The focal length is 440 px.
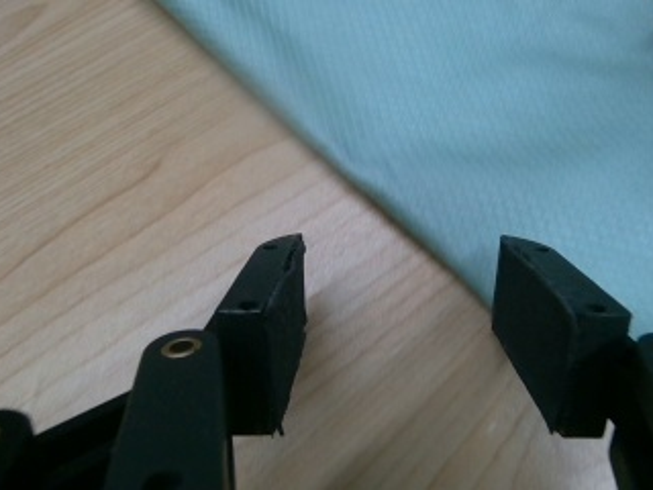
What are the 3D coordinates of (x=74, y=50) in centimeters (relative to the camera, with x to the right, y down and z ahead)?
(-8.9, -6.9, 16.2)

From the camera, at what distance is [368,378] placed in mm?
104

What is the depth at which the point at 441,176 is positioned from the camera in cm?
12.5

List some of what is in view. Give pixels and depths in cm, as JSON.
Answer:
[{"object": "cloth", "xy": [537, 123], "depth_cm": 12.8}]

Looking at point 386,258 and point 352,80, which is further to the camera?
point 352,80

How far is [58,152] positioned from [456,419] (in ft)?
0.46

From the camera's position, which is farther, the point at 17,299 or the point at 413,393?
the point at 17,299

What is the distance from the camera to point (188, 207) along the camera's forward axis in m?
0.13

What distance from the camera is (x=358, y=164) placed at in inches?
5.07

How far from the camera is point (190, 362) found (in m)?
0.07

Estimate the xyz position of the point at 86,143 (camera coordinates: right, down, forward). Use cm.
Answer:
(-7.4, -3.2, 14.3)

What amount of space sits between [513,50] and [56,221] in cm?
15.0

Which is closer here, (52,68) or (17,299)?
(17,299)

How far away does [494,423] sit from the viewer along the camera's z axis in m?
0.10

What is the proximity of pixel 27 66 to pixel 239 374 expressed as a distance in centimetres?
15.0

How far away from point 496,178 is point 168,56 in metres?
0.12

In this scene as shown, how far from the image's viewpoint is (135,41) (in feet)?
0.53

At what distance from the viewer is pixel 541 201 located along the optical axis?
118 mm
